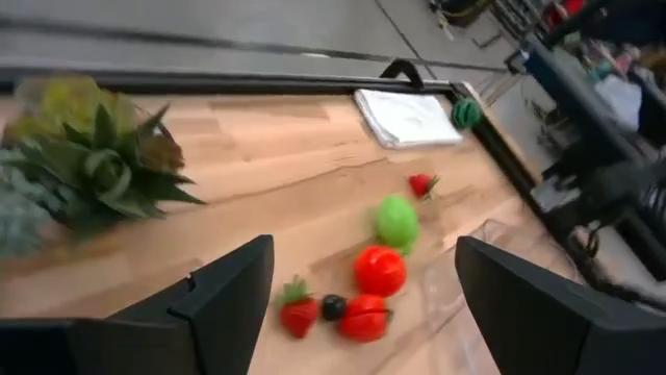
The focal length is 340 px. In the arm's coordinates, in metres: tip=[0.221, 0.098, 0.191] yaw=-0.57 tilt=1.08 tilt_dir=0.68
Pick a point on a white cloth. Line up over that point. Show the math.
White cloth: at (408, 120)
Where the gripper would land: (216, 354)
Offset right in the picture ≈ 0.204 m
Offset up in the picture ≈ 0.330 m
Picture right, in the arm's axes = (cos(yaw), sin(yaw)) = (cos(-0.57), sin(-0.57)) = (0.842, -0.540)
Picture up, in the arm's axes = (-sin(yaw), cos(yaw)) = (0.540, 0.842)
Move = offset right * picture right + offset up * picture up = 0.204 * (0.842, -0.540) + 0.330 * (0.540, 0.842) = (0.350, 0.168) m
New position = tip + move = (0.221, 0.098) + (0.350, 0.168) = (0.571, 0.266) m
Distance to move = sqrt(0.350^2 + 0.168^2) = 0.388 m
Already lined up (within 0.02 m)? 0.388 >= 0.02, so no
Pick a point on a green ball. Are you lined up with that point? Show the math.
Green ball: at (396, 215)
Where the gripper would land: (216, 354)
Offset right in the picture ≈ 0.156 m
Offset up in the picture ≈ 0.149 m
Picture right, in the arm's axes = (cos(yaw), sin(yaw)) = (cos(-0.57), sin(-0.57)) = (0.842, -0.540)
Picture up, in the arm's axes = (-sin(yaw), cos(yaw)) = (0.540, 0.842)
Move = offset right * picture right + offset up * picture up = 0.156 * (0.842, -0.540) + 0.149 * (0.540, 0.842) = (0.212, 0.041) m
New position = tip + move = (0.221, 0.098) + (0.212, 0.041) = (0.433, 0.139) m
Distance to move = sqrt(0.212^2 + 0.041^2) = 0.216 m
Lined up (within 0.02 m)? 0.216 >= 0.02, so no
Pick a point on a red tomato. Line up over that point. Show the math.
Red tomato: at (380, 270)
Where the gripper would land: (216, 354)
Offset right in the picture ≈ 0.128 m
Offset up in the picture ≈ 0.078 m
Picture right, in the arm's axes = (cos(yaw), sin(yaw)) = (cos(-0.57), sin(-0.57)) = (0.842, -0.540)
Picture up, in the arm's axes = (-sin(yaw), cos(yaw)) = (0.540, 0.842)
Move = offset right * picture right + offset up * picture up = 0.128 * (0.842, -0.540) + 0.078 * (0.540, 0.842) = (0.150, -0.003) m
New position = tip + move = (0.221, 0.098) + (0.150, -0.003) = (0.371, 0.095) m
Distance to move = sqrt(0.150^2 + (-0.003)^2) = 0.150 m
Already lined up (within 0.02 m)? 0.150 >= 0.02, so no
